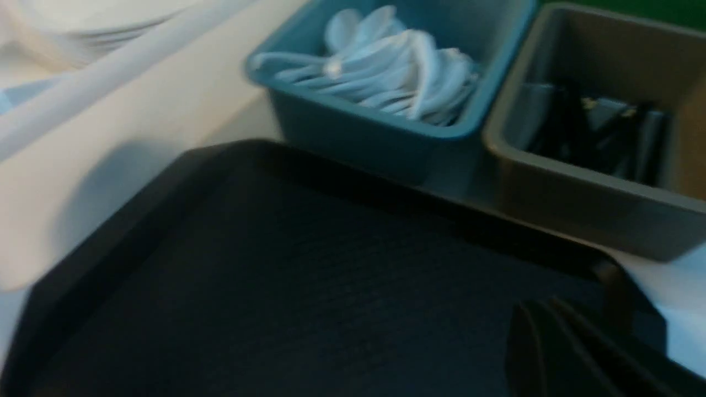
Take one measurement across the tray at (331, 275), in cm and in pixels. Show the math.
Real size ≈ 44.5 cm
Edge pixels: (54, 268), (598, 268)
Apparent size = 598 − 54 = 544 px
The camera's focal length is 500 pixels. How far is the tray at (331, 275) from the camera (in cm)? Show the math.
Distance from the camera = focal length × real size / apparent size = 500 × 44.5 / 544 = 40.9 cm
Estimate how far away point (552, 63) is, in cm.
62.9
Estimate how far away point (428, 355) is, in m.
0.378
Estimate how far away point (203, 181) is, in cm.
47.6
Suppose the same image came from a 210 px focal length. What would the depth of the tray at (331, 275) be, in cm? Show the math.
Distance from the camera = focal length × real size / apparent size = 210 × 44.5 / 544 = 17.2 cm
